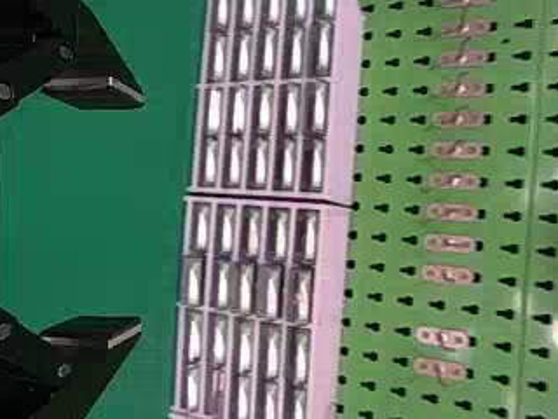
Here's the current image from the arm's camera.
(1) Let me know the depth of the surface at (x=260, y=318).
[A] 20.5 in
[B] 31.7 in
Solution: A
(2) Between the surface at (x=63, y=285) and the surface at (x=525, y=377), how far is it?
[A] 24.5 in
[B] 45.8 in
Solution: A
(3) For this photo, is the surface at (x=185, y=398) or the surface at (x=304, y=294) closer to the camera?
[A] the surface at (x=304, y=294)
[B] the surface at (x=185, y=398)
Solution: A
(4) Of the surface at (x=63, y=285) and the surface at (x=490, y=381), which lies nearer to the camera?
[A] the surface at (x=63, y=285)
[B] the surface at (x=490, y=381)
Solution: A
